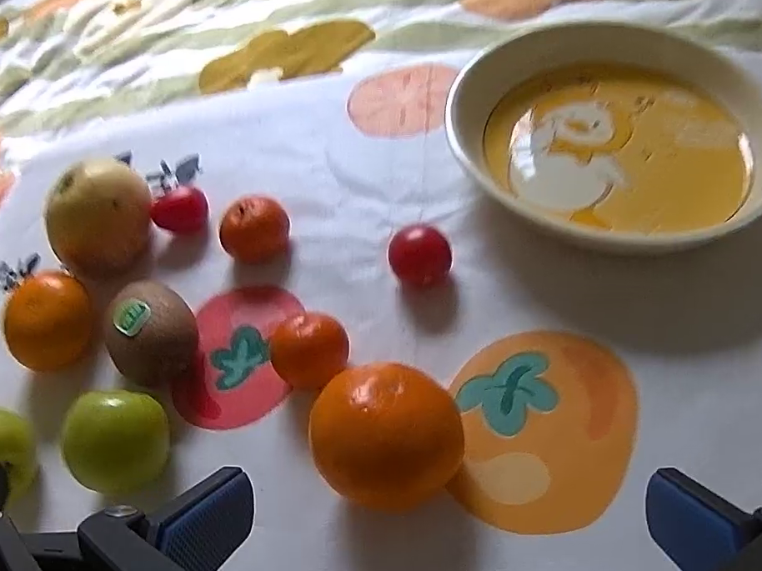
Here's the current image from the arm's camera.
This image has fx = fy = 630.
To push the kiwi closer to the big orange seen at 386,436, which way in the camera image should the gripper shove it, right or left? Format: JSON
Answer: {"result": "right"}
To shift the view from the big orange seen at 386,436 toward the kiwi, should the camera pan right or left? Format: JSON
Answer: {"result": "left"}
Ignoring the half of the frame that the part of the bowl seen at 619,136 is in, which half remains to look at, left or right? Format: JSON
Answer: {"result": "left"}
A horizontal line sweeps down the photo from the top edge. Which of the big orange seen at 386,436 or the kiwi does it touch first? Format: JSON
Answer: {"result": "the kiwi"}
